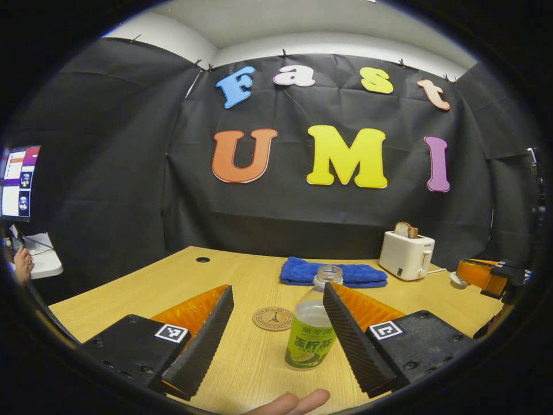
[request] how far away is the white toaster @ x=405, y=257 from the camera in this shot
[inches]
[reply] From the lens, the white toaster @ x=405, y=257 is about 17.5 inches away.
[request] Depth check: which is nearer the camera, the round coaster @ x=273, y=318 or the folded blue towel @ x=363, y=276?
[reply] Between the round coaster @ x=273, y=318 and the folded blue towel @ x=363, y=276, the one closer to the camera is the round coaster.
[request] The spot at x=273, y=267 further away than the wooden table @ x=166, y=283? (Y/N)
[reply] Y
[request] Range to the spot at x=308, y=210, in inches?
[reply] The spot at x=308, y=210 sits 26.8 inches from the camera.
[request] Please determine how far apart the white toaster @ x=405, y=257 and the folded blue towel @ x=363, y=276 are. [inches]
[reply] Taking depth into account, the white toaster @ x=405, y=257 and the folded blue towel @ x=363, y=276 are 6.2 inches apart.
